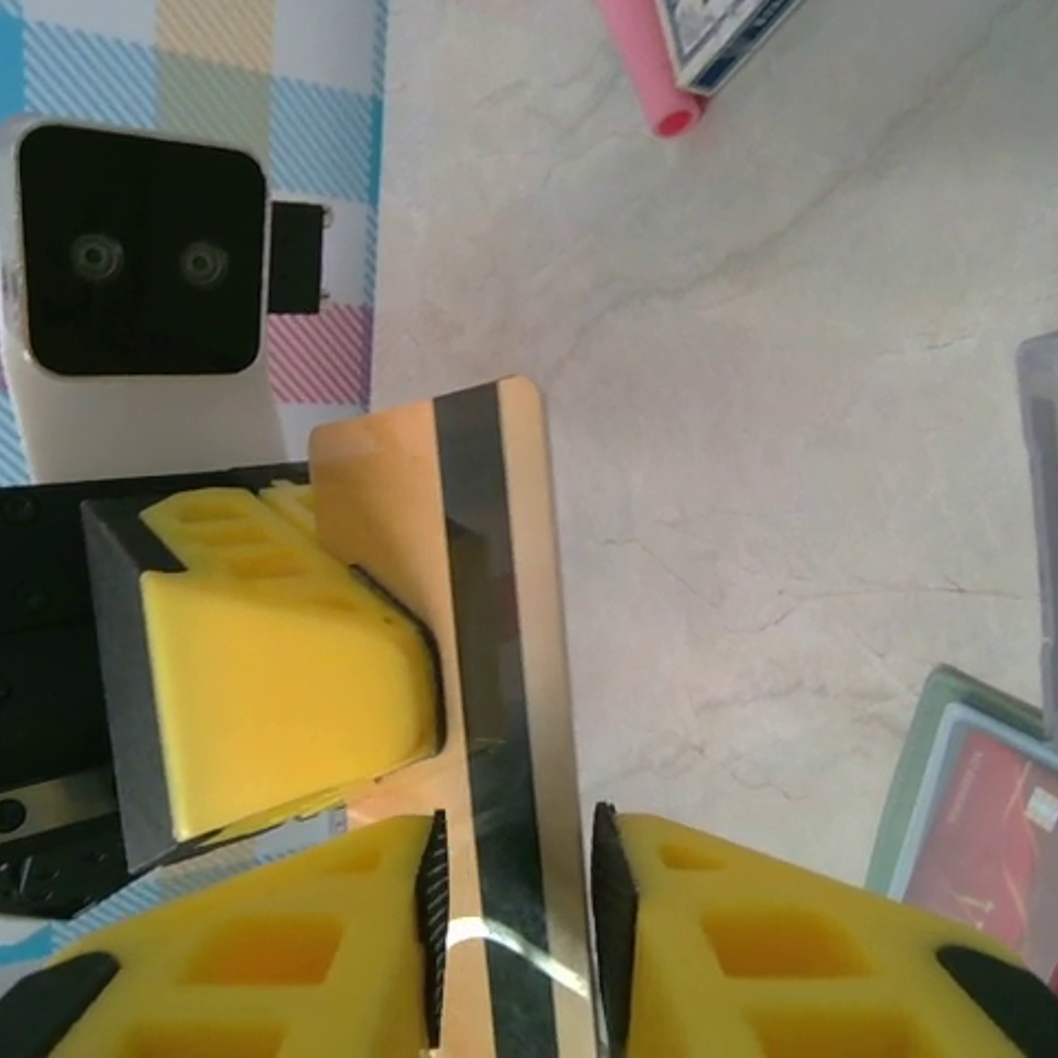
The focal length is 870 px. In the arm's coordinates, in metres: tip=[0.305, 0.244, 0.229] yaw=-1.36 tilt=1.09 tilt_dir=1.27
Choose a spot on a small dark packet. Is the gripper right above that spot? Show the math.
Small dark packet: pixel (726, 34)
Spot straight below the gripper: (547, 852)
Offset right in the image ≈ -0.165 m, ignoring height (the point only appears right of the landing spot because of the viewpoint)
Offset up in the image ≈ 0.227 m
Image right, in the arm's axes = (cos(yaw), sin(yaw)) = (cos(-1.36), sin(-1.36)) = (0.209, -0.978)
Image up, in the arm's axes = (-sin(yaw), cos(yaw)) = (0.978, 0.209)
Move = offset right × image right + offset up × image up = -0.165 × (0.209, -0.978) + 0.227 × (0.978, 0.209) = (0.188, 0.209) m
Goal = tip + move = (0.305, 0.244) + (0.188, 0.209) = (0.493, 0.453) m
Length of the move = √(0.188² + 0.209²) = 0.281 m
Lined up (within 0.02 m)? 0.281 ≥ 0.02, so no
